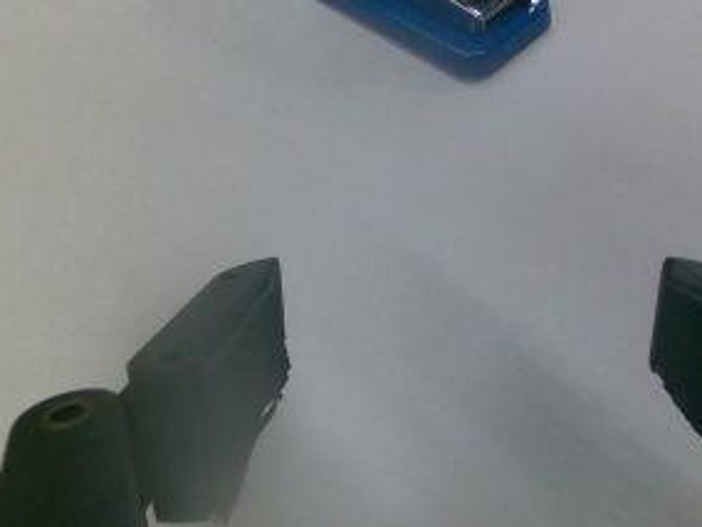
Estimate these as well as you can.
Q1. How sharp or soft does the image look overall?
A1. The image looks somewhat soft and grainy.

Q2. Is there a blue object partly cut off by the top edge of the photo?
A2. Yes, there is.

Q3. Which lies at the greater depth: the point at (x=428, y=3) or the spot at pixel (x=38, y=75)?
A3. spot at pixel (x=38, y=75)

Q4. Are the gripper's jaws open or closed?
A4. The gripper's jaws are open, with a gap between them.

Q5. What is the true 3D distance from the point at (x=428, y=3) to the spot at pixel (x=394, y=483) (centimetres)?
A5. 16.7

